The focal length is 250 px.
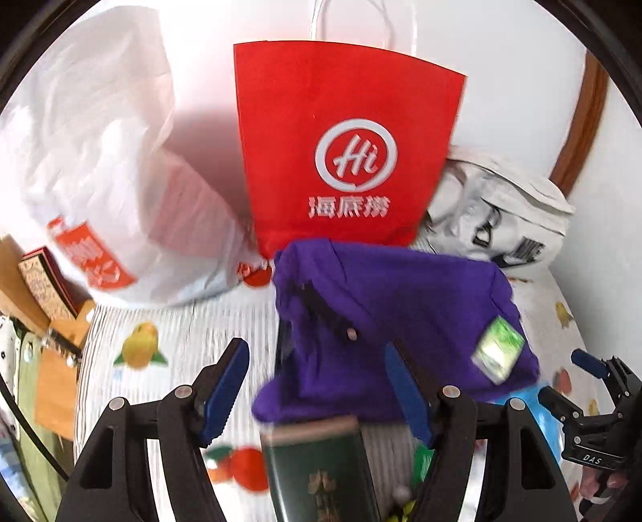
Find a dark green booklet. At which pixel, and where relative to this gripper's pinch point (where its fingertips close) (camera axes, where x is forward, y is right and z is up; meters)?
(321, 474), offset (0.009, 0.004, -0.108)

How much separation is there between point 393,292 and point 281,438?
0.225 meters

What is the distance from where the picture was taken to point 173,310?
0.904 feet

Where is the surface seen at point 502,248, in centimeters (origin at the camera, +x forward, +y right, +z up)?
(29.3, 27.9, 4.6)

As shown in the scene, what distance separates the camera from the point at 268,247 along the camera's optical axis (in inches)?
12.57

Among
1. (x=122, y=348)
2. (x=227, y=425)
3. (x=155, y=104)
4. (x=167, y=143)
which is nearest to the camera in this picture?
(x=155, y=104)

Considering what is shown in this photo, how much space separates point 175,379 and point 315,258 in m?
0.220

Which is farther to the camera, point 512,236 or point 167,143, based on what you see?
point 512,236

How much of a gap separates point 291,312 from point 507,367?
274mm

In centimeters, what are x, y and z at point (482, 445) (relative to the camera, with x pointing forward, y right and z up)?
(18.5, 18.9, -19.0)

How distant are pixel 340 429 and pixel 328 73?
0.286 metres

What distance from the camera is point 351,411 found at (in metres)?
0.195

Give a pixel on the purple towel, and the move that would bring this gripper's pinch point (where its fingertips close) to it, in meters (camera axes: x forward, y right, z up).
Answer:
[401,305], offset (0.171, 0.109, 0.001)

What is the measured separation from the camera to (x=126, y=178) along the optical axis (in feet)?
0.407

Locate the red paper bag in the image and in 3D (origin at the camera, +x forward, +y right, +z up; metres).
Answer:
(345, 153), at (0.219, 0.028, 0.124)

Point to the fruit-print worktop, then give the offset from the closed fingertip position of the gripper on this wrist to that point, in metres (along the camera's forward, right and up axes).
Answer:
(161, 321), offset (0.133, -0.197, -0.019)

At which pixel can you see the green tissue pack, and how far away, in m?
[498,348], 0.241 m

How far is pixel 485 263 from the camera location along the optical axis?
12.59 inches

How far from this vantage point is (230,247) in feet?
0.919

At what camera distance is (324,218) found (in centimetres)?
28.7

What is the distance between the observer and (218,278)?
0.272m

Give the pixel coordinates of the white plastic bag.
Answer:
[100,181]

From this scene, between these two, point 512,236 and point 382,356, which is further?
point 512,236
